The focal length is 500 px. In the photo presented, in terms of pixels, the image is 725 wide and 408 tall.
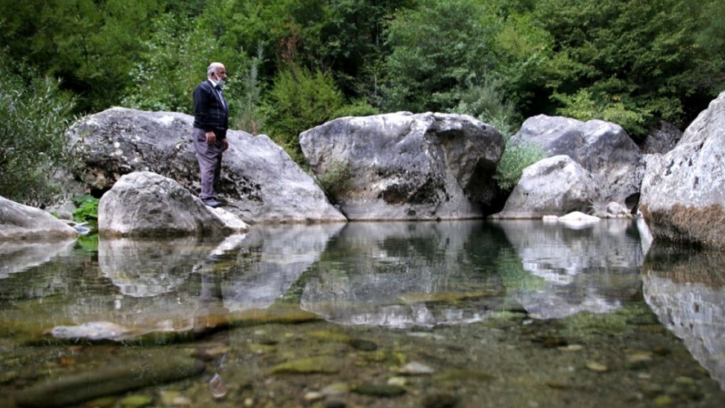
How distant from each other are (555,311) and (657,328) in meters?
0.36

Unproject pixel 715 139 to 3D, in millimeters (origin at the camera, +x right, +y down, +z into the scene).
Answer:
(3073, -564, 4417)

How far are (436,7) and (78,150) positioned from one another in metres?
14.2

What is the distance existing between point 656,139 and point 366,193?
15202 millimetres

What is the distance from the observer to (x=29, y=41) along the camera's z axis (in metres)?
15.9

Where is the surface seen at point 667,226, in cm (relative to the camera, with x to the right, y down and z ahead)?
(284, 21, 474)

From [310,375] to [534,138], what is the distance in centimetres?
1580

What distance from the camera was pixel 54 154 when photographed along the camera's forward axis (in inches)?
279

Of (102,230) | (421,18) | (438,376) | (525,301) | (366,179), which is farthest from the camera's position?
(421,18)

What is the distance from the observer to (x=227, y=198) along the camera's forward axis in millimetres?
9563

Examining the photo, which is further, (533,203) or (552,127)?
(552,127)

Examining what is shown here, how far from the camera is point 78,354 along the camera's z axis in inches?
57.1

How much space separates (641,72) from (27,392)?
2446cm

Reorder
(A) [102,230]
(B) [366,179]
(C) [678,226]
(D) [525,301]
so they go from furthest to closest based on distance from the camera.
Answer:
(B) [366,179]
(A) [102,230]
(C) [678,226]
(D) [525,301]

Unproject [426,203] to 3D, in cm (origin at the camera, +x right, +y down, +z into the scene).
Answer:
(151, -2, 1182)

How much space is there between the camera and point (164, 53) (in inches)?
586

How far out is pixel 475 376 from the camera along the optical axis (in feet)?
4.25

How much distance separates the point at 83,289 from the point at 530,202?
37.5 feet

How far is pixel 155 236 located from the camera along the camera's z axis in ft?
19.5

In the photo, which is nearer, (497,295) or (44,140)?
(497,295)

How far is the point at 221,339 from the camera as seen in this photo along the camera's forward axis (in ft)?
5.35

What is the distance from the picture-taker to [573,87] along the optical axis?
21824mm

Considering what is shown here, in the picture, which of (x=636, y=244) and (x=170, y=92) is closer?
(x=636, y=244)
